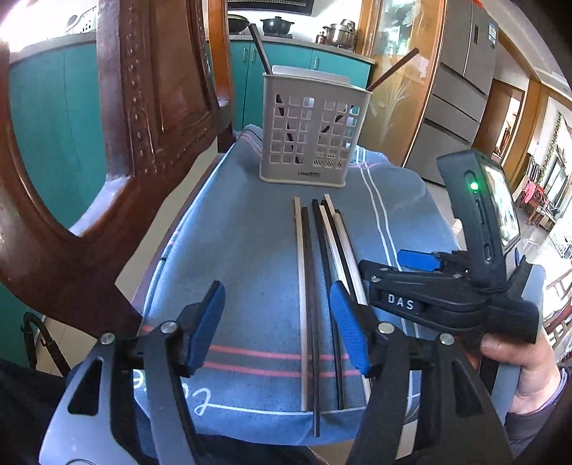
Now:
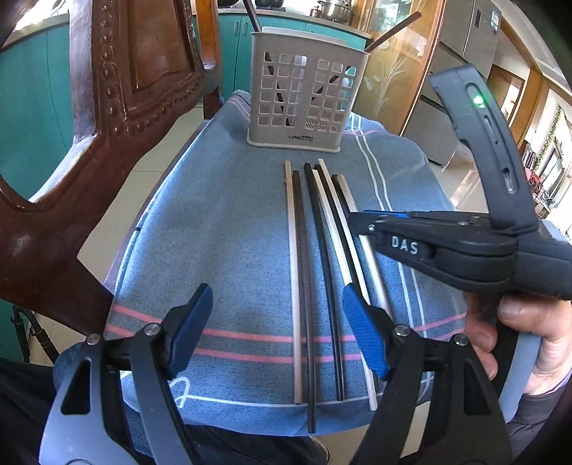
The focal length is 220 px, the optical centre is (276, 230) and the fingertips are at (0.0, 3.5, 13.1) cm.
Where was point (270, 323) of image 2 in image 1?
[282, 343]
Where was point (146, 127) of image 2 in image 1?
[171, 168]
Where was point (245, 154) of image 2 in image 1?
[258, 190]
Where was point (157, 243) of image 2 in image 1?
[182, 273]
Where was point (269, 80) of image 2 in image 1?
[279, 121]
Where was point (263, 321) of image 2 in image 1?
[275, 341]
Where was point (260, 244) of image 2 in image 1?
[273, 275]
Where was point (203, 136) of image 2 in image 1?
[219, 172]
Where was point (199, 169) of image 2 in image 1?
[217, 204]
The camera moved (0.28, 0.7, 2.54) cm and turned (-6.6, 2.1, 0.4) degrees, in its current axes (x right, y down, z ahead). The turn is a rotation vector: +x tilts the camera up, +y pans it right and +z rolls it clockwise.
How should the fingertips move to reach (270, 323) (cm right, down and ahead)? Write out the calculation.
Match in image 1: (282, 343)
Lens distortion: too large to triangulate
Depth: about 13.6 cm
Right of the camera: about -0.4 cm
Down from the camera: about 6.1 cm
From the fingertips = (right, down, depth) - fingertips = (-0.4, 6.1, 13.6) - (0.0, 3.5, 13.1) = (-0.4, 2.6, 0.5) cm
Between the fingers? no
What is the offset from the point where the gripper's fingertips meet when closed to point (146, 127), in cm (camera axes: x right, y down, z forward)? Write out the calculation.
Match in image 1: (171, 168)
Lens distortion: too large to triangulate
Depth: about 13.9 cm
Right of the camera: about -10.4 cm
Down from the camera: about -8.2 cm
From the fingertips = (right, down, depth) - fingertips = (-10.4, -8.2, 13.9) - (0.0, 3.5, 13.1) = (-10.4, -11.7, 0.8) cm
Between the fingers? no
